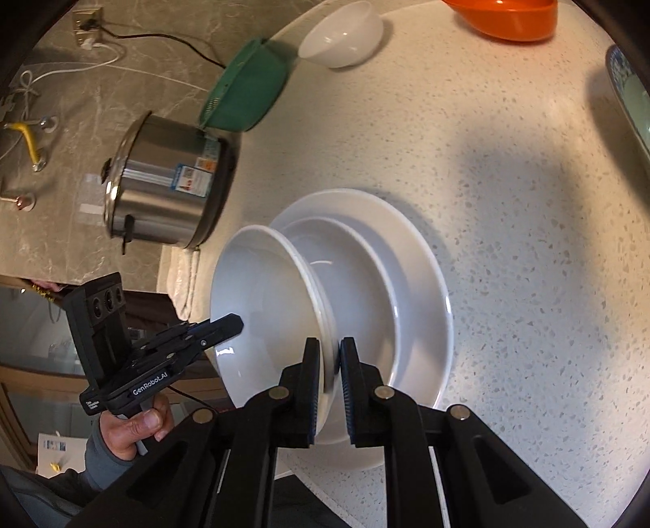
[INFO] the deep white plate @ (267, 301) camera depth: 0.186m
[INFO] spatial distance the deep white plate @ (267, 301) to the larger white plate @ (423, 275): 0.114m
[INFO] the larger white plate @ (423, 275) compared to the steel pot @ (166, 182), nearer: the larger white plate
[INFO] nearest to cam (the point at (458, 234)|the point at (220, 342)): the point at (458, 234)
